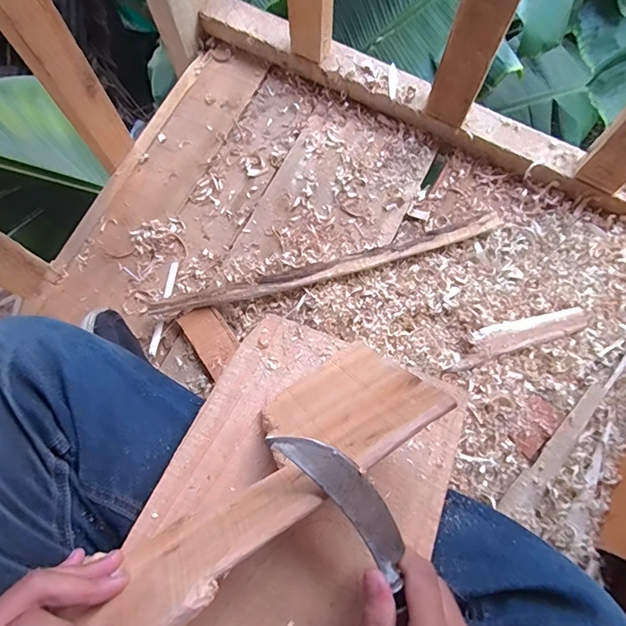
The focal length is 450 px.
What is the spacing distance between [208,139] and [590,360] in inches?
21.58

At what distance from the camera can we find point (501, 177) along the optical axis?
1.911ft

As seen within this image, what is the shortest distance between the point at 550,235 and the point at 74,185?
2.714 ft

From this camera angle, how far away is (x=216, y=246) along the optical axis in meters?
0.571

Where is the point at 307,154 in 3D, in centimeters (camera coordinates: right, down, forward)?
(-0.8, -21.2, 59.7)

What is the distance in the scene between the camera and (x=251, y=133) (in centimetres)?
60.6

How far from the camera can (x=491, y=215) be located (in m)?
0.561

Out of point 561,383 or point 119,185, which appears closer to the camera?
point 561,383

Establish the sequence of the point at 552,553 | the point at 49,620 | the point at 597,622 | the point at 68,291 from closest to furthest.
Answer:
the point at 49,620 < the point at 597,622 < the point at 552,553 < the point at 68,291

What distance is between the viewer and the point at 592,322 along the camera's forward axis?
0.526 meters

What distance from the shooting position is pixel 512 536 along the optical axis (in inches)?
13.37

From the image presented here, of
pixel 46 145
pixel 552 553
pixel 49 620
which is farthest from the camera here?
pixel 46 145

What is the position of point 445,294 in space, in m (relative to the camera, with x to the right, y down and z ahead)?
(0.161, -0.022, 0.540)

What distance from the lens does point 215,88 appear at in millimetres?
619

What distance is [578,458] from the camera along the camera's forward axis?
47.9 cm

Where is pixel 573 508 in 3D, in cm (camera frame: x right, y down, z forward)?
(27.1, 20.3, 46.4)

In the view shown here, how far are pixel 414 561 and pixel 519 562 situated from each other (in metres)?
0.106

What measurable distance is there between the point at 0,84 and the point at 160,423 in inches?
36.97

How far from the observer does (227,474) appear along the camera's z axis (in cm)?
33.5

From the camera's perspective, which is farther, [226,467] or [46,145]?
[46,145]

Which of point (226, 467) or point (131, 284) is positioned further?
point (131, 284)

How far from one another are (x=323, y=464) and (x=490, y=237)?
0.422 m

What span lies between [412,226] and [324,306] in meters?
0.160
